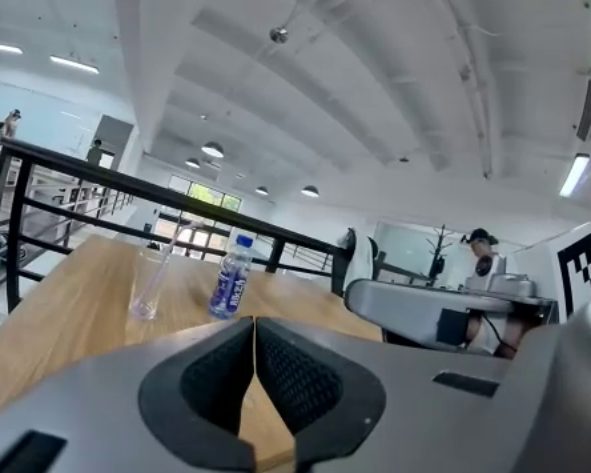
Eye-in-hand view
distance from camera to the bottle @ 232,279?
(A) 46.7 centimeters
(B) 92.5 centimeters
(A) 46.7 centimeters
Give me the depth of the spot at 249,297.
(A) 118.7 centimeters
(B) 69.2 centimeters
(B) 69.2 centimeters
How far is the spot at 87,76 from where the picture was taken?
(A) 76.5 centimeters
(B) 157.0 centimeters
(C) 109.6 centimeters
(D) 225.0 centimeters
(D) 225.0 centimeters
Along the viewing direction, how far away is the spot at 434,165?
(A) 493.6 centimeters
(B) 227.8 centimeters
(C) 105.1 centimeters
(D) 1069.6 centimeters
(A) 493.6 centimeters
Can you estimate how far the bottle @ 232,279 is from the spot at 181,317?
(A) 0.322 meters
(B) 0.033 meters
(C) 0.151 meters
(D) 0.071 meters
(C) 0.151 meters
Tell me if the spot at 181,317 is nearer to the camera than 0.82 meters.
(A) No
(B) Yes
(B) Yes
